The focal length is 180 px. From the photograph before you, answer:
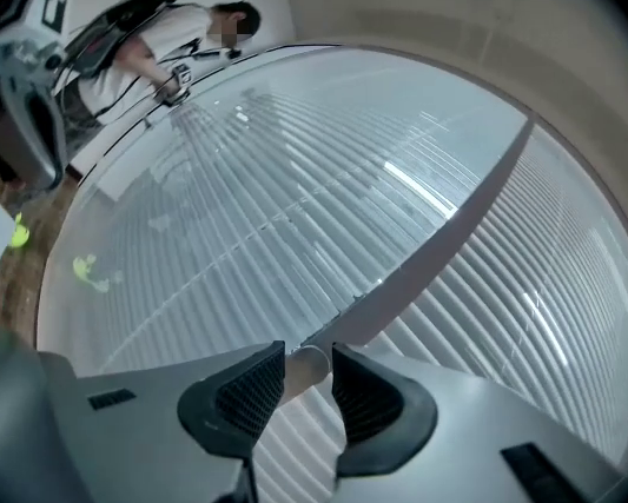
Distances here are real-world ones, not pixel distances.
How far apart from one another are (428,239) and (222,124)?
547 millimetres

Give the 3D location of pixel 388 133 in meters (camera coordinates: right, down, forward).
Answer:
(0.136, -0.212, 0.277)

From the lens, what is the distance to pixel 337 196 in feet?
0.749

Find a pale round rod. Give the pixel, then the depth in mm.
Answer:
(306, 368), 139 mm

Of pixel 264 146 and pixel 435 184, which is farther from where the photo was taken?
pixel 264 146

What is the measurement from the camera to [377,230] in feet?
0.653

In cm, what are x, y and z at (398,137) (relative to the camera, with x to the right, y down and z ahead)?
(15.1, -20.2, 26.9)

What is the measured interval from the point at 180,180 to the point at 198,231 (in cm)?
17.5

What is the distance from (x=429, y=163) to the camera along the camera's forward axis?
234 mm

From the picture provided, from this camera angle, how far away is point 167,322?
183 millimetres

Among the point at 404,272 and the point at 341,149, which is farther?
the point at 341,149

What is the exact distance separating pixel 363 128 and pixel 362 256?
258mm

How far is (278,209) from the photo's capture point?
23.3 centimetres

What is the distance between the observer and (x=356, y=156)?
10.19 inches

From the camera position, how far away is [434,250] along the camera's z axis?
0.168m

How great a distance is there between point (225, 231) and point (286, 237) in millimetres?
94

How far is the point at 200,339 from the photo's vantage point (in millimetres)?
170

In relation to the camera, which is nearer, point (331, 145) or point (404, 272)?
point (404, 272)
